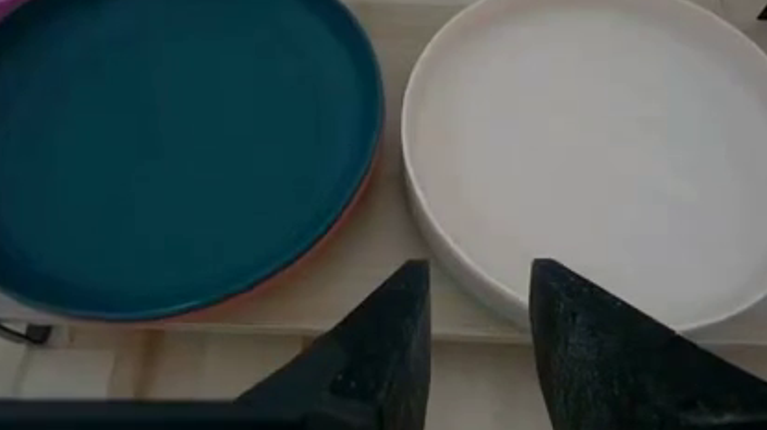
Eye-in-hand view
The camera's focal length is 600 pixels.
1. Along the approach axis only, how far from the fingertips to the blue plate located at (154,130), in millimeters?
Along the tool axis, the blue plate located at (154,130) sits beyond the tool tip by 189 millimeters.
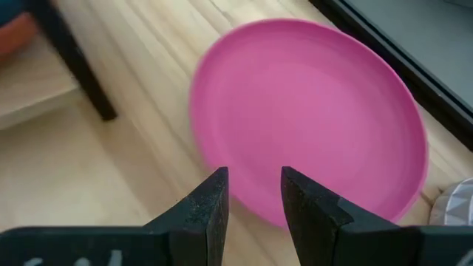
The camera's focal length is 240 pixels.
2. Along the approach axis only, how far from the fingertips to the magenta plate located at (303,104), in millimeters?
Along the tool axis, the magenta plate located at (303,104) sits beyond the tool tip by 124 millimeters.
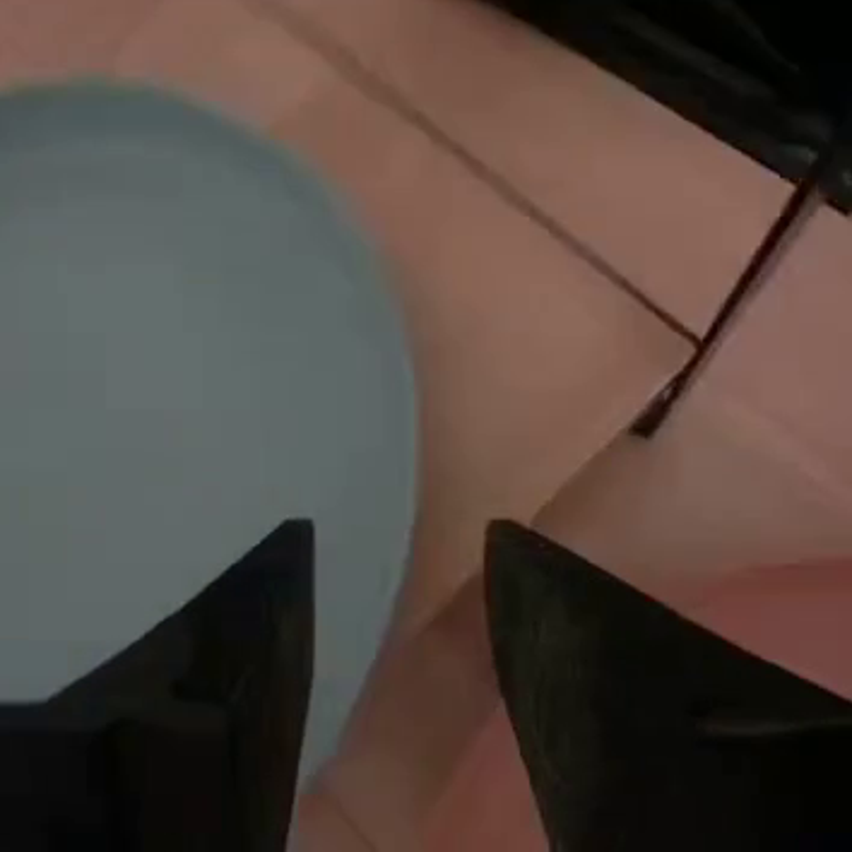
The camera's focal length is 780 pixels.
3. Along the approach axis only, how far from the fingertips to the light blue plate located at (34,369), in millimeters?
Along the tool axis, the light blue plate located at (34,369) sits beyond the tool tip by 83 millimeters.
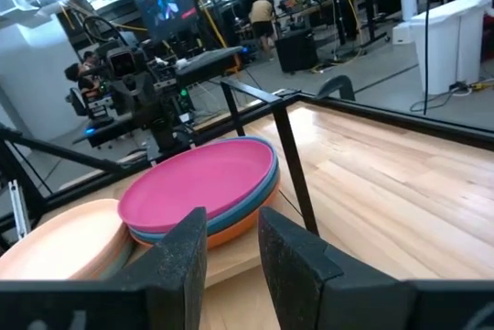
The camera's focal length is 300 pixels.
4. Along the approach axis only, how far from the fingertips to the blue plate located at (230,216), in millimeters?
Along the tool axis, the blue plate located at (230,216) sits beyond the tool tip by 148 millimeters.
